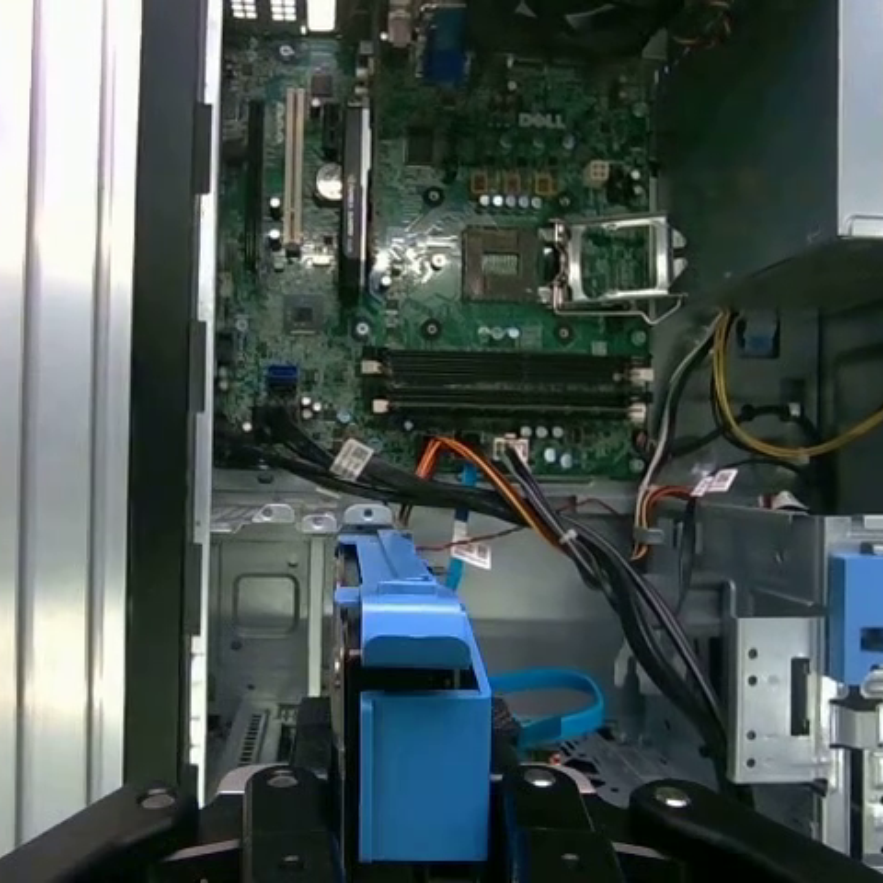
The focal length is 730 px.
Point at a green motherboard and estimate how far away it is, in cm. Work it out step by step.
Pixel: (398, 348)
Opposite edges: (420, 444), (446, 72)
Size in pixels = √((446 − 420)² + (444 − 72)²) = 373 px
Real size ≈ 21.1 cm
Distance = focal length × real size / size in pixels = 730 × 21.1 / 373 = 41.3 cm
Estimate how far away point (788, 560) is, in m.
0.29
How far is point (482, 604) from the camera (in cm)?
42.6
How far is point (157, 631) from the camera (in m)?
0.24
